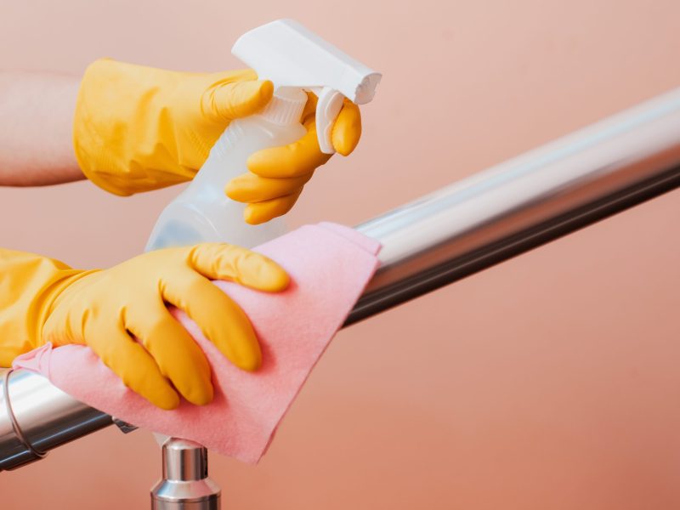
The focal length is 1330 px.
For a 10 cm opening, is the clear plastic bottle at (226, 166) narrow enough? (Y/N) Y
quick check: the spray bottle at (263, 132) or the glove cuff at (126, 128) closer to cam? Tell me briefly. the spray bottle
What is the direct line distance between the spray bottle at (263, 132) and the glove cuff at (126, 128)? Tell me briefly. Approximately 20.0 cm.
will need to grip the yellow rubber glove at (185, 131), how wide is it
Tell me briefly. That'd be about 8.8 cm.
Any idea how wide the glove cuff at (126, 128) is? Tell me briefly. That'd be about 8.1 cm.
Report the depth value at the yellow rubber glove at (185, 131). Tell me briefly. Close to 104.8 cm.
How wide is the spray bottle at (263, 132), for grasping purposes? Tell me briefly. I'd estimate 10.0 cm.
